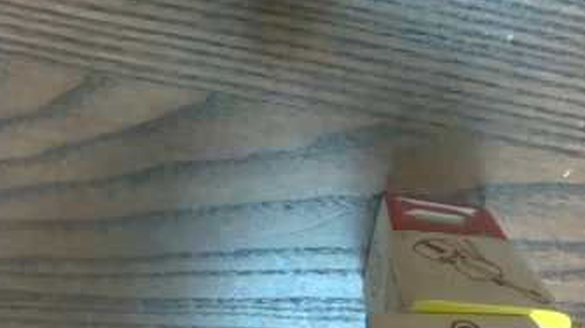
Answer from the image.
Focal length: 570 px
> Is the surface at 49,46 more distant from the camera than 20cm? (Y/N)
N
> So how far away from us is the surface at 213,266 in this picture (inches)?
Maybe 6.7in.
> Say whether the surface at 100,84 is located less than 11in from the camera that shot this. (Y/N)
Y
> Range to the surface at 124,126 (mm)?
Approximately 157mm.
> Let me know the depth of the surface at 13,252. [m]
Roughly 0.171m from the viewpoint.
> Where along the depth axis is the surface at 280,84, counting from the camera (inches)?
That's 6.0in.
